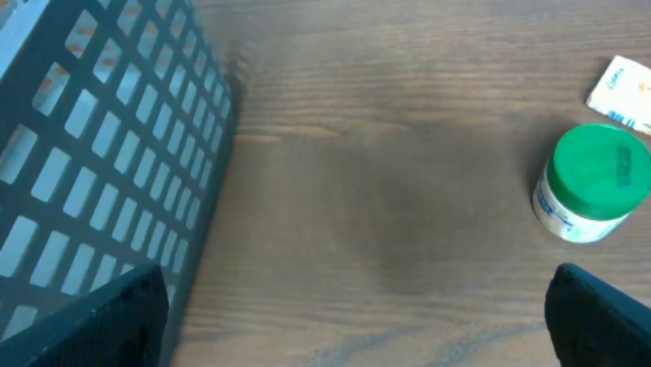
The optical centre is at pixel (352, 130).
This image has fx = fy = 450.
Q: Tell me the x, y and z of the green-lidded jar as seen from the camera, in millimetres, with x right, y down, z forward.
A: (165, 37, 303)
